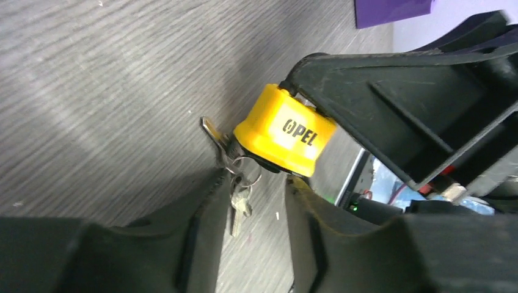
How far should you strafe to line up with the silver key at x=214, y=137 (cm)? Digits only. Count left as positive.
2.0
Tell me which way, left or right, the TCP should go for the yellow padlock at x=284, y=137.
right
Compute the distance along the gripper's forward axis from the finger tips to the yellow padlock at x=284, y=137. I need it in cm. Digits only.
0.8
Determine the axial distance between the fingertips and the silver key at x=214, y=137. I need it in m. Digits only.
0.010
